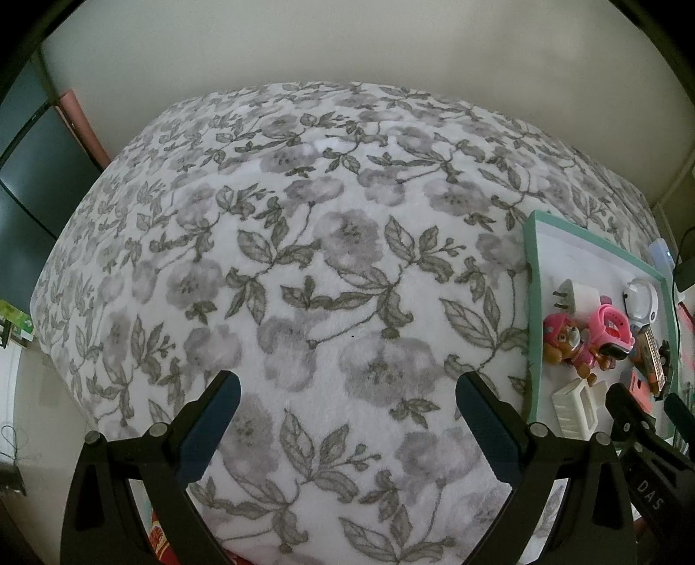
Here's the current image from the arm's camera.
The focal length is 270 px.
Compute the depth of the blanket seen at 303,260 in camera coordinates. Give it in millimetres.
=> 248 mm
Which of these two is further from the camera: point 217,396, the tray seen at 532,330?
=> the tray seen at 532,330
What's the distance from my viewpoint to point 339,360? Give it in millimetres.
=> 209 mm
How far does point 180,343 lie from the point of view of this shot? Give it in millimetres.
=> 223 mm
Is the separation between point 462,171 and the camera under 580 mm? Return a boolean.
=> true
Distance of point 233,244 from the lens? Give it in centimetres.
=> 26.3 cm
